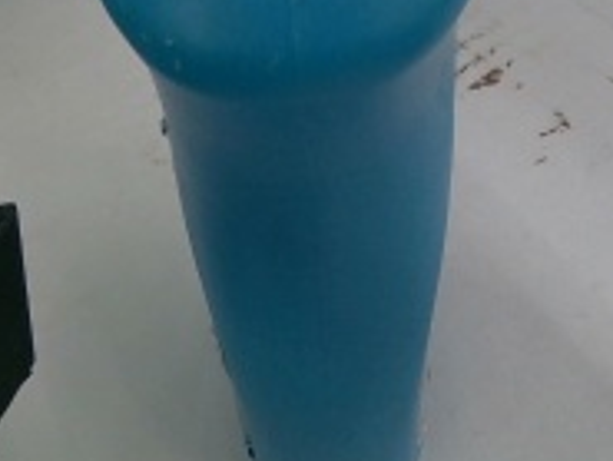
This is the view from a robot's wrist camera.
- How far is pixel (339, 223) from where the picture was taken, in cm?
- It's roughly 10 cm from the lens.
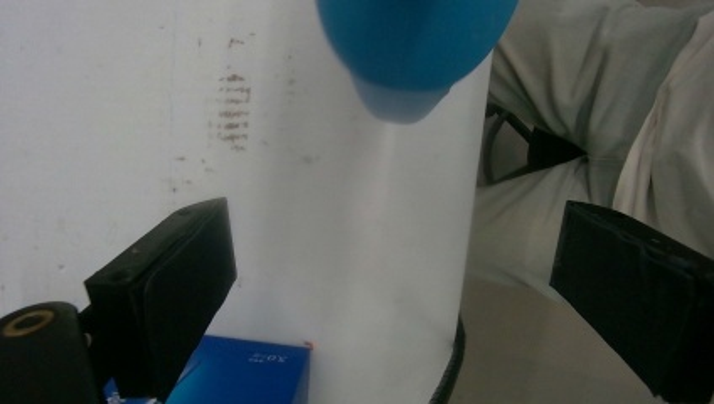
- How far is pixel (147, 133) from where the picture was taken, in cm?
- It's roughly 36 cm from the lens.
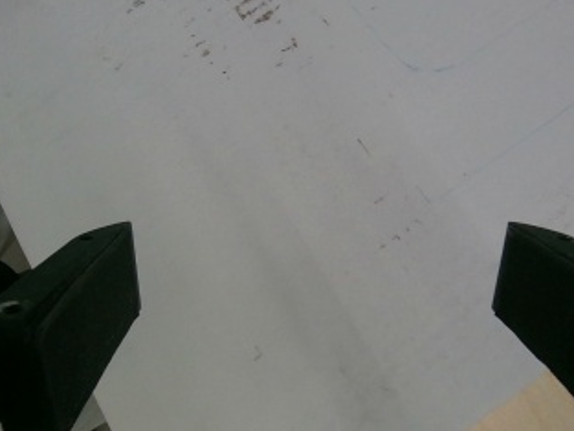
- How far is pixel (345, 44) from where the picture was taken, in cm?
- It's roughly 30 cm from the lens.
